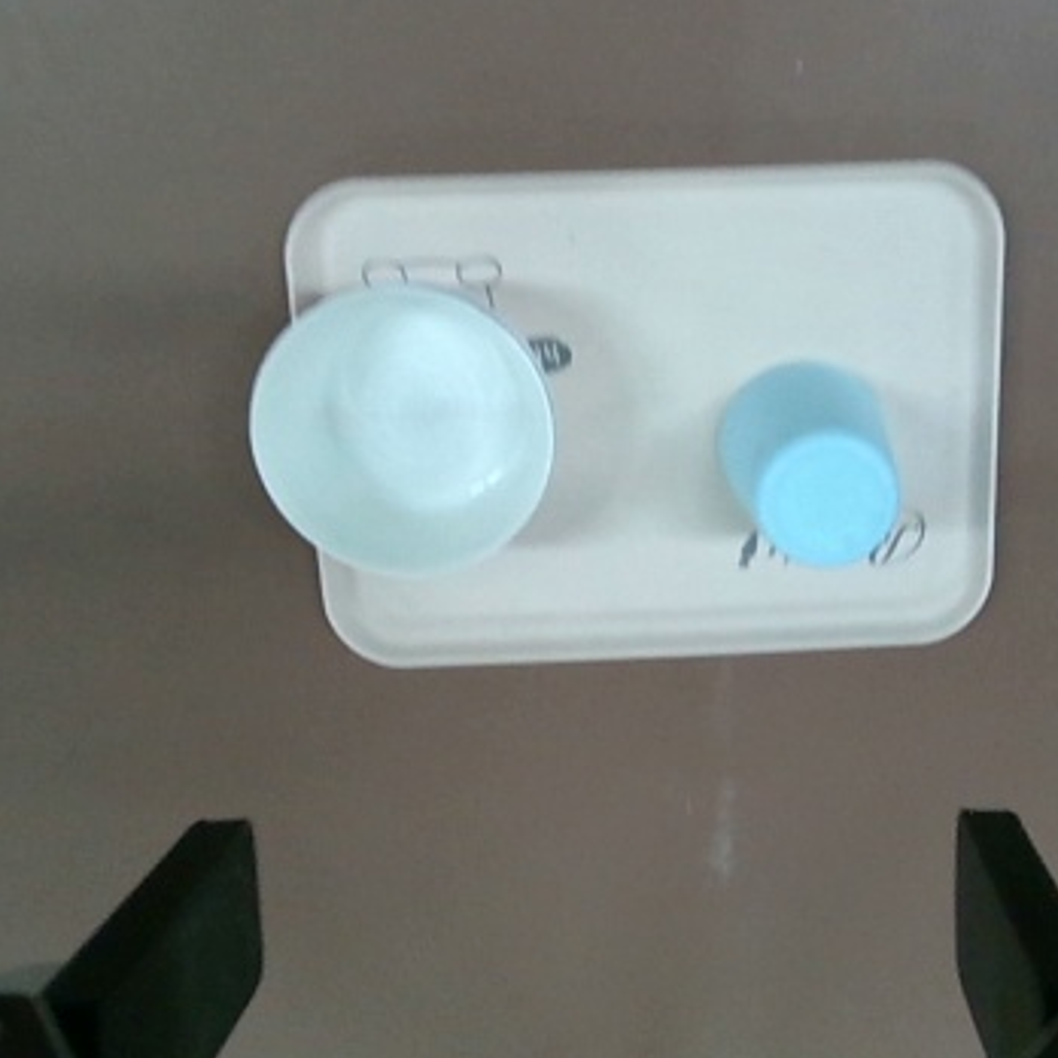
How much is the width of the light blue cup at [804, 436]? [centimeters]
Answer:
6.5 centimeters
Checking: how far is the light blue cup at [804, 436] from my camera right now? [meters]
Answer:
0.447 meters
